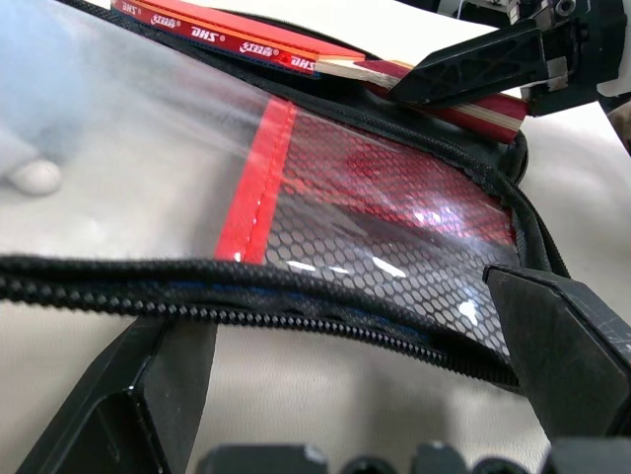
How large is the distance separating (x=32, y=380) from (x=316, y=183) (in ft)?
0.309

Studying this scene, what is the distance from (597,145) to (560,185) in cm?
8.8

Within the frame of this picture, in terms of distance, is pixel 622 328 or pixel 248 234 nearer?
pixel 622 328

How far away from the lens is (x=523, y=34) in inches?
6.04

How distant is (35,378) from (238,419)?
0.163 feet

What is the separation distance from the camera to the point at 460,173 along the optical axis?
0.573 feet

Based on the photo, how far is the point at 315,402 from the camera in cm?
10.3

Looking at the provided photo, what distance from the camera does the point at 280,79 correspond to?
0.195 metres

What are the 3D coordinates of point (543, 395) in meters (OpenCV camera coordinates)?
(0.045, 0.031, 0.076)

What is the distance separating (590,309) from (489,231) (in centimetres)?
8.7

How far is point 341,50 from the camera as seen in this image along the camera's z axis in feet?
0.656

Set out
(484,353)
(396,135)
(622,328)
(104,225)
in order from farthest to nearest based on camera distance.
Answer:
1. (396,135)
2. (104,225)
3. (484,353)
4. (622,328)

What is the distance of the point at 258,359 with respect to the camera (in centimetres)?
10.7

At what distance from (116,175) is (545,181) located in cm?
22.2

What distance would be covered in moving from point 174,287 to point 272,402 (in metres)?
0.047

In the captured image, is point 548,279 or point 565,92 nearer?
point 548,279

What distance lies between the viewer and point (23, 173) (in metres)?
0.135

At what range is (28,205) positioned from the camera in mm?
129

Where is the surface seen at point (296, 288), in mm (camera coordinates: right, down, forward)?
(-4, 10, 75)

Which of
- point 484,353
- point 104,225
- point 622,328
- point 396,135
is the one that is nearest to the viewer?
point 622,328

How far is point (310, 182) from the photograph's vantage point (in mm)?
128

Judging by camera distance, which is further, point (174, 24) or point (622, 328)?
point (174, 24)

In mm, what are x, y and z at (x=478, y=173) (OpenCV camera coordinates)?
(73, -30, 174)
